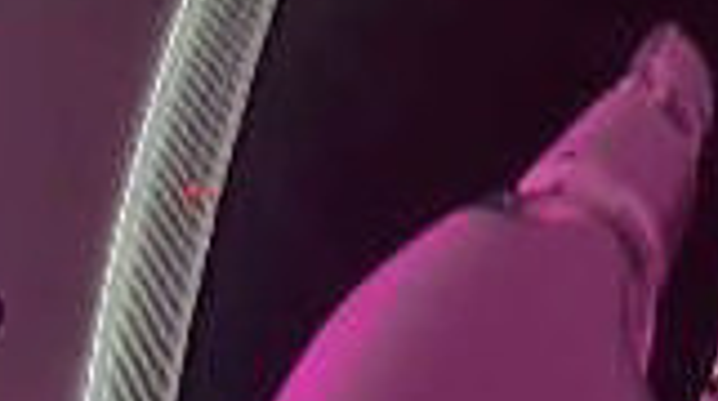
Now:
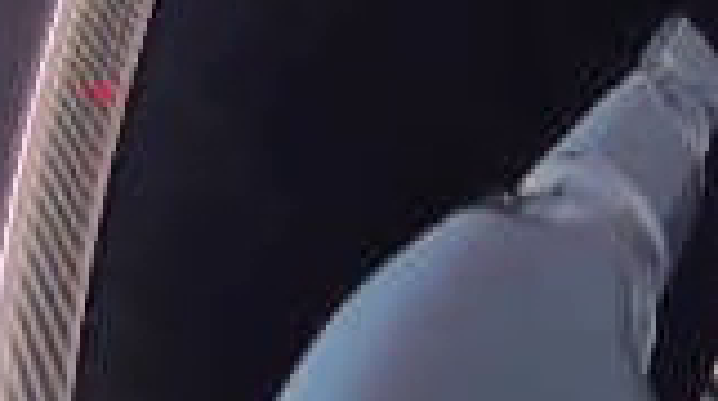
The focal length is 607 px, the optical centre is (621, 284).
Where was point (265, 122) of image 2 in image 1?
[362, 236]
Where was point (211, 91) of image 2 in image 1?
[305, 200]
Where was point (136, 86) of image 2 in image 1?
[226, 189]
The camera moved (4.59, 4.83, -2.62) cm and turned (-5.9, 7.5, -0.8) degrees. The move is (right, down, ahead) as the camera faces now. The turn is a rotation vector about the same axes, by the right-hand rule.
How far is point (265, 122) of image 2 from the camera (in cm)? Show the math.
In image 1: (362, 236)
Lens distortion: too large to triangulate
Depth by eye ≈ 83.0 cm
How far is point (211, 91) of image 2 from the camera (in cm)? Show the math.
In image 1: (305, 200)
Lens distortion: too large to triangulate
Depth by eye ≈ 89.2 cm
